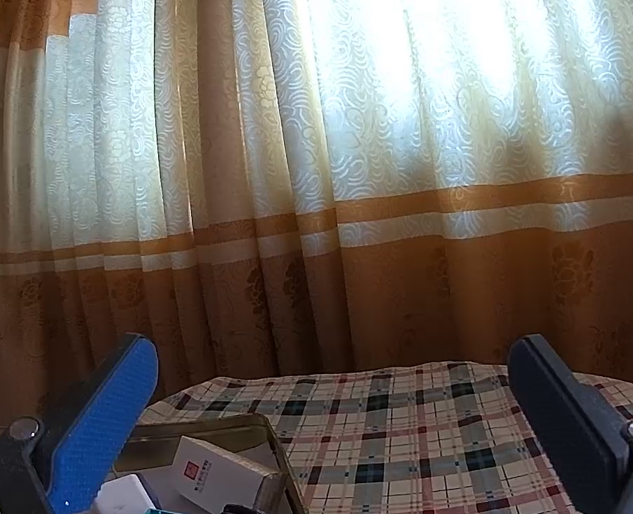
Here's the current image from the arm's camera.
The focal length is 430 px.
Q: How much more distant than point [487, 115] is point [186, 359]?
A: Roughly 307 mm farther from the camera.
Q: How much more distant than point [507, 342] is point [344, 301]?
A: Roughly 108 mm farther from the camera.
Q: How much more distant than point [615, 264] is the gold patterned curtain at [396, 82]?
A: Roughly 128 mm farther from the camera.
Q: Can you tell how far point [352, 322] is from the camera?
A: 624 mm.
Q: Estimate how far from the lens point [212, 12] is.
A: Somewhere near 654 mm.
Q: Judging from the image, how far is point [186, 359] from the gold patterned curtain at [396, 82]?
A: 654 mm or so.
